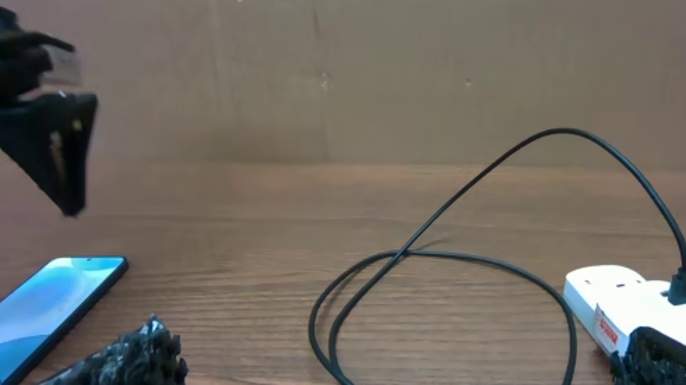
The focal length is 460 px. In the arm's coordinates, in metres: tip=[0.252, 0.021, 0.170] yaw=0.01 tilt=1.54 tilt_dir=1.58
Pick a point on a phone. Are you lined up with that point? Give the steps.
Phone: at (11, 338)
Going straight down, the gripper lands: below the picture
Offset right in the picture ≈ -0.300 m
Offset up in the picture ≈ 0.178 m
Picture right, in the arm's axes = (cos(yaw), sin(yaw)) = (cos(0.01), sin(0.01)) = (1.000, 0.010)
Picture up, in the arm's axes = (-sin(yaw), cos(yaw)) = (-0.010, 1.000)
Move = offset right · picture right + offset up · picture up = -0.300 · (1.000, 0.010) + 0.178 · (-0.010, 1.000) = (-0.302, 0.175) m
Target = tip + move = (0.252, 0.021) + (-0.302, 0.175) = (-0.050, 0.196) m
Distance to move = √((-0.302)² + 0.175²) = 0.349 m
Lined up (within 0.02 m)? 0.349 ≥ 0.02, so no
